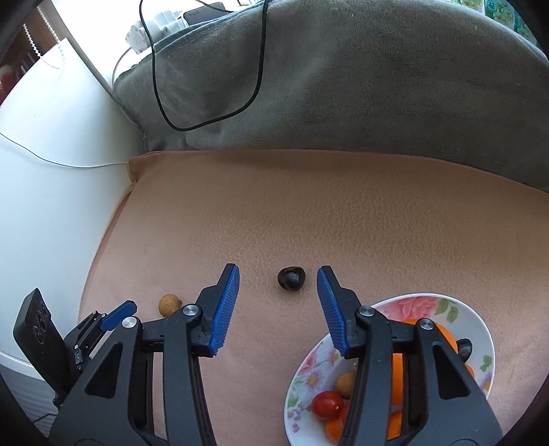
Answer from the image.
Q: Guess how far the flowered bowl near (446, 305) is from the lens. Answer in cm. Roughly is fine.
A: About 12 cm from the camera.
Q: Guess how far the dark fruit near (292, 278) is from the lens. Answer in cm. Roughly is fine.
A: About 18 cm from the camera.
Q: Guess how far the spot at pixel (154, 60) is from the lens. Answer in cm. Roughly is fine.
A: About 17 cm from the camera.
